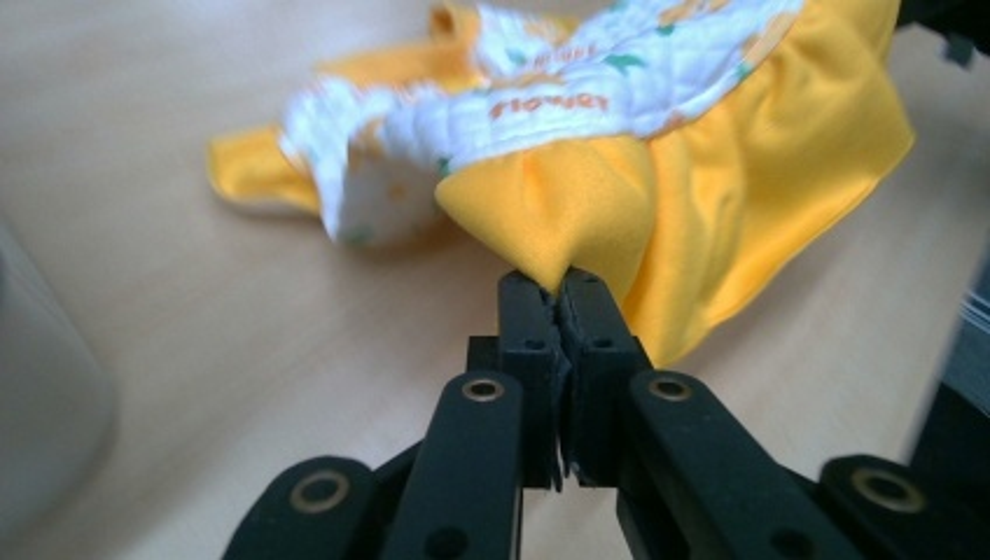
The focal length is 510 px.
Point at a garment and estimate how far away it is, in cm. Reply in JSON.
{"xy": [647, 143], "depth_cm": 15.4}
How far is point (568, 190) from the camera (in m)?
0.117
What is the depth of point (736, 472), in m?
0.056
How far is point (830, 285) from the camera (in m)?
0.244
